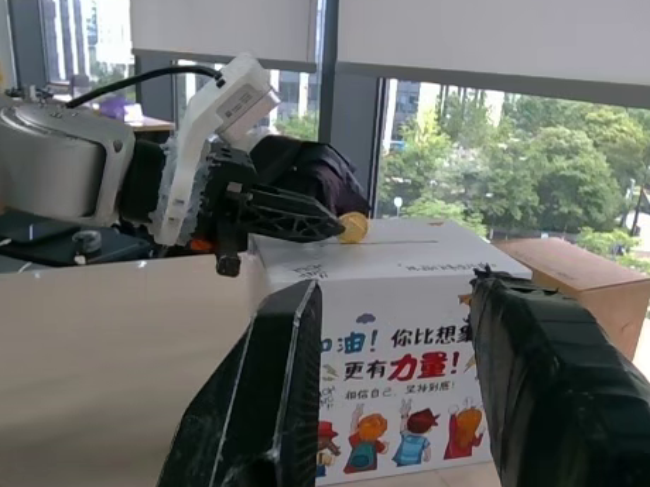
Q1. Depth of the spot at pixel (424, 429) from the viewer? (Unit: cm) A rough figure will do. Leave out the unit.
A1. 36

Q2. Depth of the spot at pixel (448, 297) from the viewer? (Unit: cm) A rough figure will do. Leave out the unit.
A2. 32

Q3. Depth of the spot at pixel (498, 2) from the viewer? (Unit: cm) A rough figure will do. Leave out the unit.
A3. 80

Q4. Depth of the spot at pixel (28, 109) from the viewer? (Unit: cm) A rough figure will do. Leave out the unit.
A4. 29

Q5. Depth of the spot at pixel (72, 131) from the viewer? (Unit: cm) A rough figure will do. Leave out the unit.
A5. 28

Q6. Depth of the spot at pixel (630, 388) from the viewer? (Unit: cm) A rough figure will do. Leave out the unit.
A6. 6

